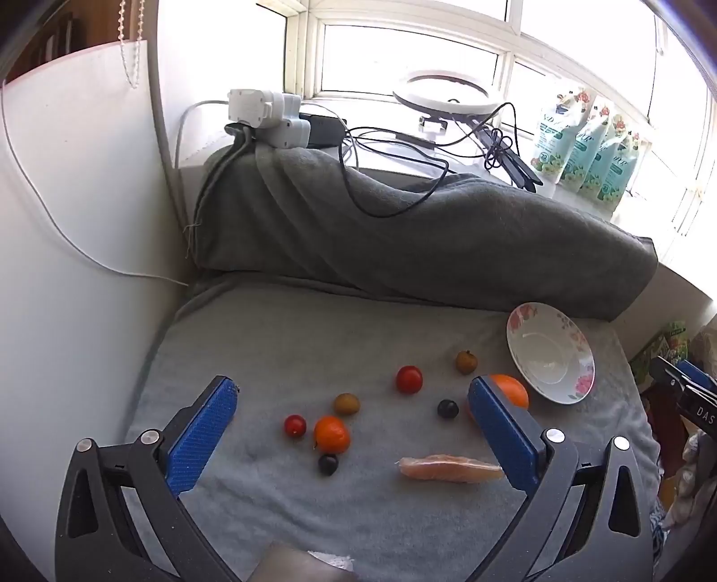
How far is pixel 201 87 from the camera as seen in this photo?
0.286m

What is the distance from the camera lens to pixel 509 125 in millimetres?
796

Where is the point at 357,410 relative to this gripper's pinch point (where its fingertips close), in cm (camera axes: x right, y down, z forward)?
(0.5, 9.0, 15.5)

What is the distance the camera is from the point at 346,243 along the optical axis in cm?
34.1

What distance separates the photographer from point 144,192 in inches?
10.25

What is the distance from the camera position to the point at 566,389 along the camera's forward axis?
0.968 feet

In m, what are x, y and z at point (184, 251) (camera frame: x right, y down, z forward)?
(-0.263, -0.071, 0.370)

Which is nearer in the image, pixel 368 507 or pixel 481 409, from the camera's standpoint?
pixel 481 409

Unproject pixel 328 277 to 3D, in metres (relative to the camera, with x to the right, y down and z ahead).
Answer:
(-0.036, -0.029, 0.402)

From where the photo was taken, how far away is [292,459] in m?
0.248

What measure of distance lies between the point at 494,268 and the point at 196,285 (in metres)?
0.438

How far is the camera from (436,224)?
0.294 meters

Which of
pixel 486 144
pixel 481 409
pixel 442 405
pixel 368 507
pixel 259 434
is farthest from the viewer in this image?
pixel 486 144

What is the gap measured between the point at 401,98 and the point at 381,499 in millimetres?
666

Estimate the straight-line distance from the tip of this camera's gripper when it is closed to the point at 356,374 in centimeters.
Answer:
20.3

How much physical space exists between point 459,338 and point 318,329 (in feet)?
0.650

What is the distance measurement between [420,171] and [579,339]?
373mm

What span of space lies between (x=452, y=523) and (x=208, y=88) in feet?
2.212

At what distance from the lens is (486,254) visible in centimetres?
31.9

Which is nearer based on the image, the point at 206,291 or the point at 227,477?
the point at 227,477

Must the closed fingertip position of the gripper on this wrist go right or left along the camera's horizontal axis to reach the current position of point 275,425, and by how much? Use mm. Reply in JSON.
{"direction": "left", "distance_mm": 85}

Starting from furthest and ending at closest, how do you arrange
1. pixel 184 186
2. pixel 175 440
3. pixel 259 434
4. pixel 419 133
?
pixel 419 133 > pixel 184 186 > pixel 259 434 > pixel 175 440

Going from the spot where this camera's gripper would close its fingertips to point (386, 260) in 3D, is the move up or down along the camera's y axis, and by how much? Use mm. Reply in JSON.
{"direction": "up", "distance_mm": 83}

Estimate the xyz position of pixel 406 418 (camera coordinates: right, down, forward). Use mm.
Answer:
(61, 138, 289)

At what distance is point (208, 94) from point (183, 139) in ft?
0.354

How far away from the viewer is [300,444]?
0.855 ft

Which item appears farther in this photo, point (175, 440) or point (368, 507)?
point (368, 507)
